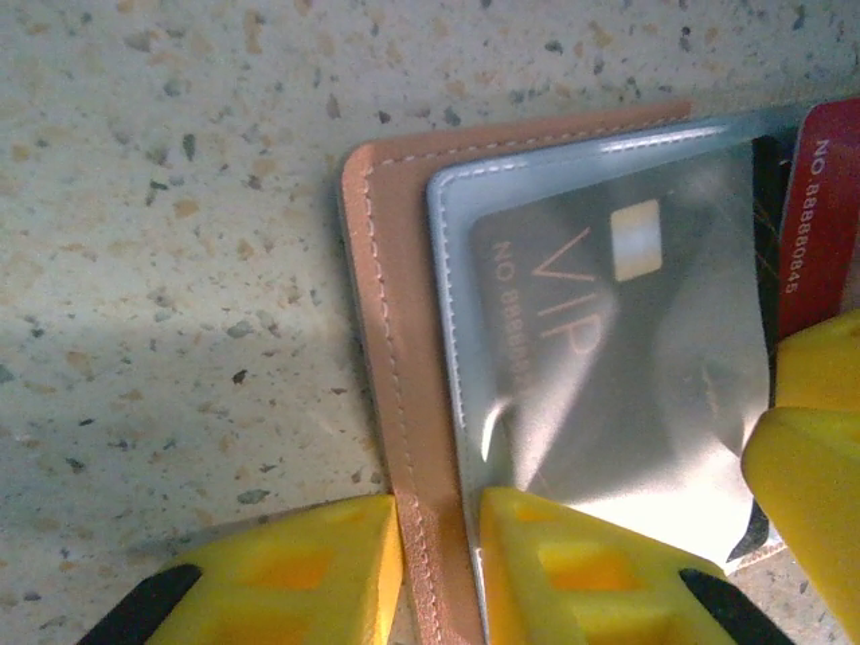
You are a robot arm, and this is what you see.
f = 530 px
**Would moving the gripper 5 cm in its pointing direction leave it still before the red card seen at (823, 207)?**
No.

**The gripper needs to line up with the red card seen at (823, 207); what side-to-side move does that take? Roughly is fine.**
About 7 cm right, I think.

